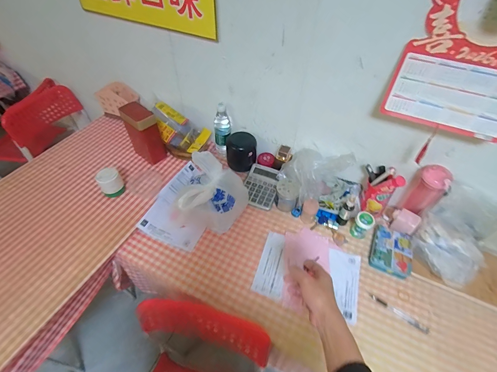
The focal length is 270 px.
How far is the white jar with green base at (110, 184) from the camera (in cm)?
95.6
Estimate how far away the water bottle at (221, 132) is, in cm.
108.2
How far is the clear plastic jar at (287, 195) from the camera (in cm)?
95.4
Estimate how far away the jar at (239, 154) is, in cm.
106.6
